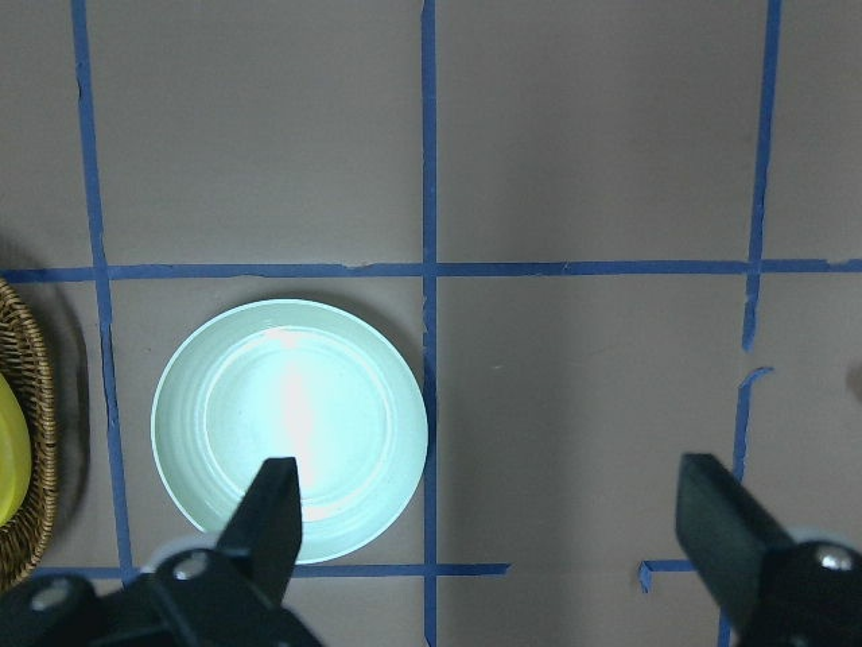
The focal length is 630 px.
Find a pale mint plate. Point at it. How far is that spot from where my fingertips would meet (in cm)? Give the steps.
Where the fingertips would meet: at (487, 474), depth ≈ 15.9 cm
Pale mint plate: at (290, 426), depth ≈ 47.0 cm
Forward = object depth - fingertip depth = 47.0 - 15.9 = 31.1 cm
Right of the fingertips ≈ -12.5 cm
Down from the fingertips ≈ 4.0 cm
Distance = √(forward² + right² + down²) = √(31.1² + (-12.5)² + 4.0²) = 33.8 cm
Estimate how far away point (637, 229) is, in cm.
45.8
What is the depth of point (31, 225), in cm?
45.0
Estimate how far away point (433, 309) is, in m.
0.464
